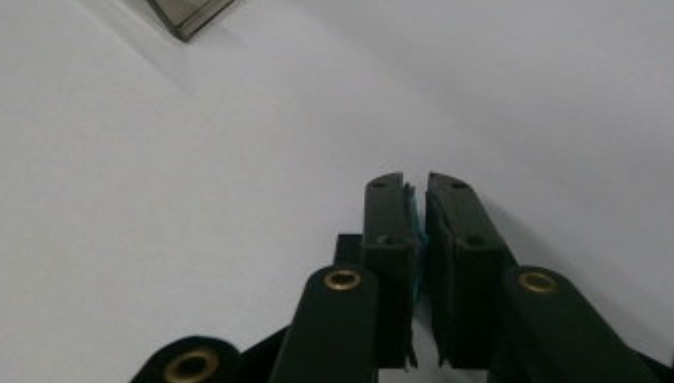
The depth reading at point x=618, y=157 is 110 millimeters.
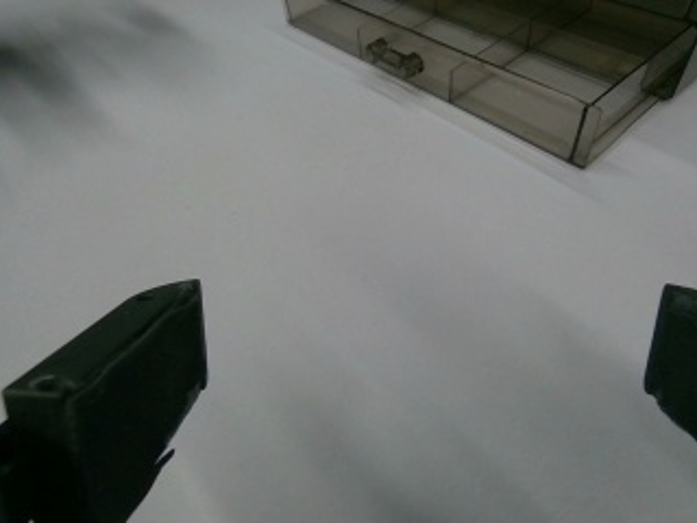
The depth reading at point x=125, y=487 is 65 millimeters.
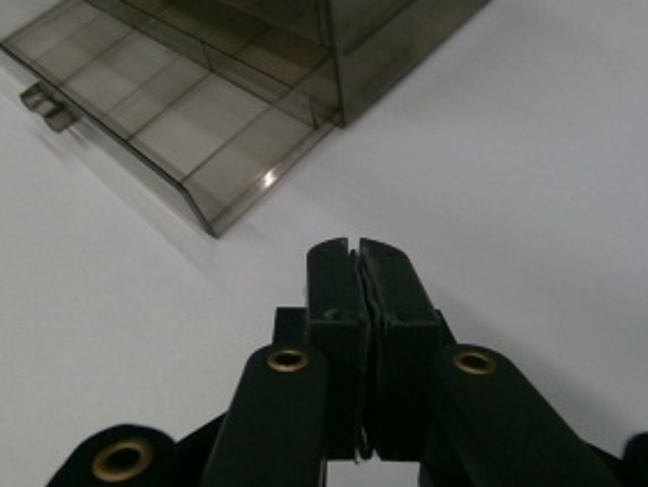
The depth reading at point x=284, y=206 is 199 millimeters.
